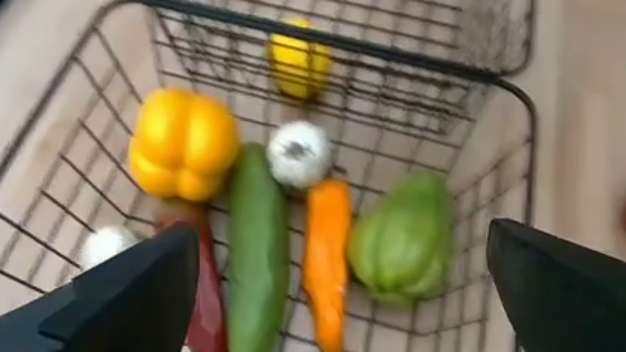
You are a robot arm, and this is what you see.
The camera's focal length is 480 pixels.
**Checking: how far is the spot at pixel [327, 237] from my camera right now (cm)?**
33.9 centimeters

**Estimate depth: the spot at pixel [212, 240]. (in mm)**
348 millimeters

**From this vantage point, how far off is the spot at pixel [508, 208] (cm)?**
39.4 centimeters

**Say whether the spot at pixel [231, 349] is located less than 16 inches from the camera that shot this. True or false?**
true

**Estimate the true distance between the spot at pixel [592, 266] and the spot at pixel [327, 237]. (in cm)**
26.2 centimeters

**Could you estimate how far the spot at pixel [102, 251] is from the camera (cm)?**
31.5 centimeters

